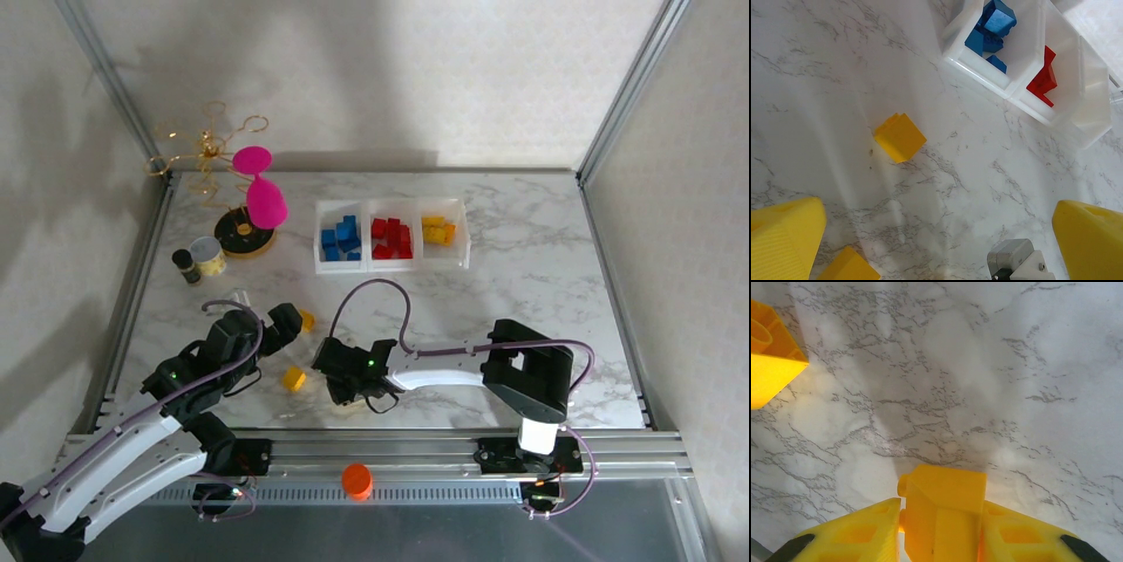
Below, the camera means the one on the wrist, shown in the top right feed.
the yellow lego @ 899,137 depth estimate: 22.7 centimeters.
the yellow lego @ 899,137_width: 4.2 centimeters.
